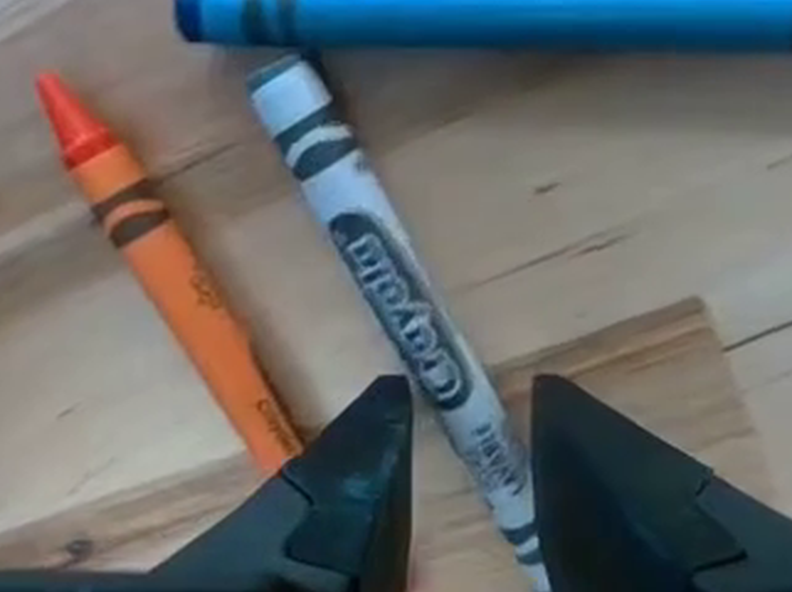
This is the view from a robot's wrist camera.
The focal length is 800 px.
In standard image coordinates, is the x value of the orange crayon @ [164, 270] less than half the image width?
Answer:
yes
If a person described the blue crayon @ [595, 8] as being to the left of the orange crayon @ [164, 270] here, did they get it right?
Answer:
no
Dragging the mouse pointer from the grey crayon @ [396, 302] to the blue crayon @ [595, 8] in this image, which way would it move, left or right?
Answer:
right
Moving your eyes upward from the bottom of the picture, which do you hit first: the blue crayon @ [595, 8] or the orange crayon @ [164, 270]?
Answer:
the orange crayon
